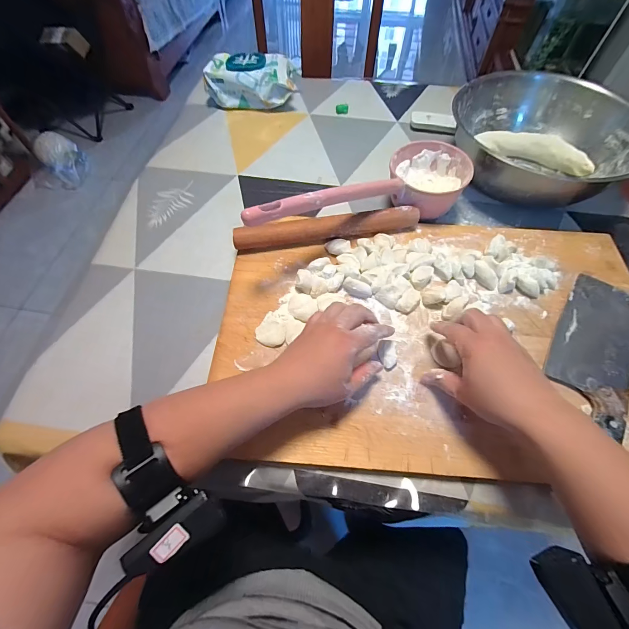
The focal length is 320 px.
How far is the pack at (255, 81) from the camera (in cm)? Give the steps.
Opposite edges: (203, 81), (294, 81)
Physical size ≈ 19.2 cm
Apparent size = 294 - 203 = 91 px
Depth = focal length · physical size / apparent size = 320 · 19.2 / 91 = 67.5 cm
